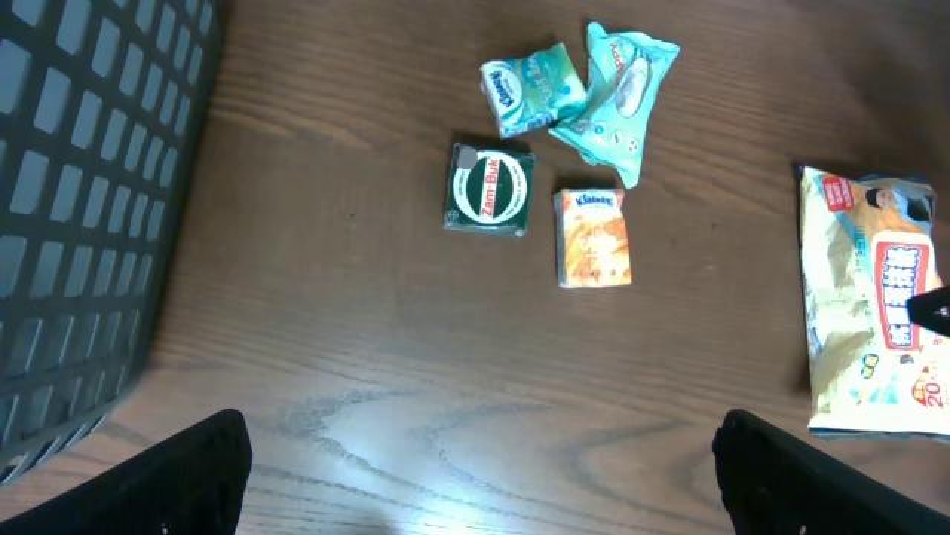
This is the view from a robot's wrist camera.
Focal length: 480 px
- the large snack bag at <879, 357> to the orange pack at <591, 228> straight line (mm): 251
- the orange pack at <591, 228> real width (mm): 51
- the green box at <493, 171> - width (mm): 61
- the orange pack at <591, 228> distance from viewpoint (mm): 356
